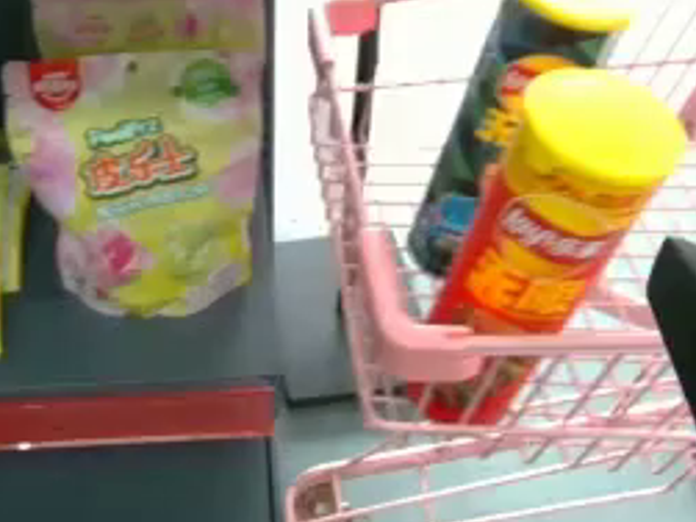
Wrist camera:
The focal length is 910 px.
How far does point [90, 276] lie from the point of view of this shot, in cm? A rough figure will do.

approximately 67 centimeters

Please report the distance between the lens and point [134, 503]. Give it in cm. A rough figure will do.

approximately 100 centimeters

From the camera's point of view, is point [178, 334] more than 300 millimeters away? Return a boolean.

true

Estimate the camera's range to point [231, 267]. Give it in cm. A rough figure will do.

approximately 70 centimeters

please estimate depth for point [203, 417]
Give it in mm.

approximately 667 millimeters

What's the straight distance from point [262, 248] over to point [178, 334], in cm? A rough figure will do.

approximately 10 centimeters

